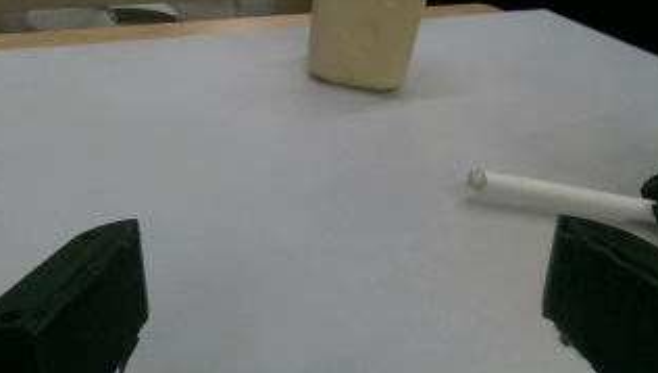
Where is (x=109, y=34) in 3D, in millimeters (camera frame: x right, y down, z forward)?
(-228, -158, 460)

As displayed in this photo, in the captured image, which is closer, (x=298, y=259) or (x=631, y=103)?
(x=298, y=259)

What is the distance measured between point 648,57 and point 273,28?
0.434 meters

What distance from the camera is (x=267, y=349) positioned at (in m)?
0.181

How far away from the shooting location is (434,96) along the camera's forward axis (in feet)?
1.289

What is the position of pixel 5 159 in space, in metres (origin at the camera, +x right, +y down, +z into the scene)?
(-0.190, -0.016, 0.251)

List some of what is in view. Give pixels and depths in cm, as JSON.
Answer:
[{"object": "pen", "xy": [561, 192], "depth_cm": 27.6}]

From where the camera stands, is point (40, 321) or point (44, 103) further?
point (44, 103)

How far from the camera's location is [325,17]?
34.5 centimetres

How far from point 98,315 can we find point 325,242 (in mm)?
169

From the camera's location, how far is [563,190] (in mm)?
277

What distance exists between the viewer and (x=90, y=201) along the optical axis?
23.5cm

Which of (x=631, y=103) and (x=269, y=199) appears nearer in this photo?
(x=269, y=199)

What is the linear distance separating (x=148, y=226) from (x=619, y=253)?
0.673 feet

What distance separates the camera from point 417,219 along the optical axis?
0.261 meters

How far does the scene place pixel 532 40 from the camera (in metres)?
0.554

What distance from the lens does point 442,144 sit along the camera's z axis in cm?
33.2

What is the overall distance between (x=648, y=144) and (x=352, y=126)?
23.8cm
